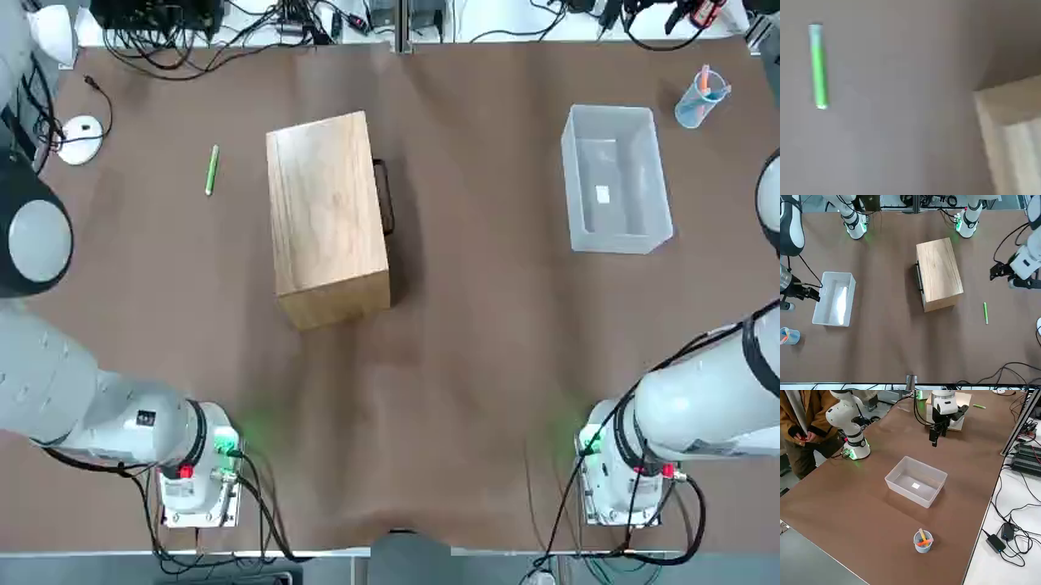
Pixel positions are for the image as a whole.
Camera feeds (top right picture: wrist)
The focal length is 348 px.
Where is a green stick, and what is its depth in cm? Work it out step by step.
Location: (818, 68)
Endpoints: (816, 23), (821, 108)
Apparent span = sqrt((821 - 816)^2 + (108 - 23)^2) = 85 px
Real span: about 13.4 cm
Depth = focal length * real span / apparent span = 348 * 13.4 / 85 = 54.9 cm
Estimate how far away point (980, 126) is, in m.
0.553
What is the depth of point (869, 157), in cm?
57.3
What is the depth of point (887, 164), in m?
0.575
